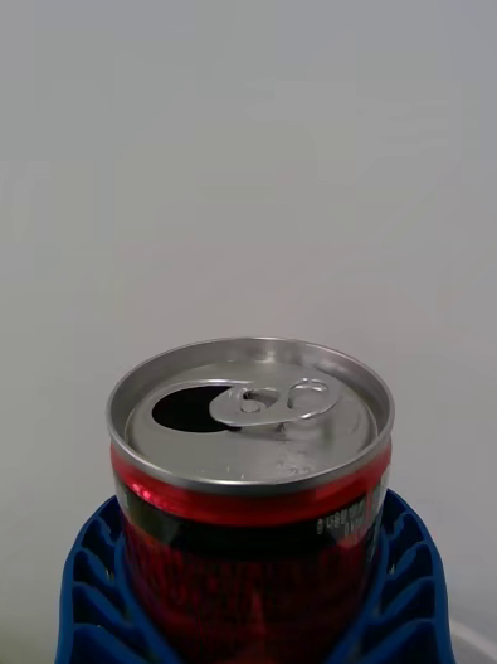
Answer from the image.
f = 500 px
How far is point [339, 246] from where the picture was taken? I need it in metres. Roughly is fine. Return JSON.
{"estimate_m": 0.17}
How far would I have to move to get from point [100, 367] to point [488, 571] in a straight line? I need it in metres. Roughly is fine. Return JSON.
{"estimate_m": 0.19}
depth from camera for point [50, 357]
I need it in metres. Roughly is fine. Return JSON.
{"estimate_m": 0.20}
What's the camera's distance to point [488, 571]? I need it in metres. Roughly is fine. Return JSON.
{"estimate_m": 0.21}
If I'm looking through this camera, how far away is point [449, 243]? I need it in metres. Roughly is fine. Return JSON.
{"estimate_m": 0.17}
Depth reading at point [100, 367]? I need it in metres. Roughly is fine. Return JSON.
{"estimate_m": 0.20}
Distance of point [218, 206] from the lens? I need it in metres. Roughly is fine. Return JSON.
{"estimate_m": 0.17}
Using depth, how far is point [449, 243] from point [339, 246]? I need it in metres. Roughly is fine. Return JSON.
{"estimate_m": 0.04}
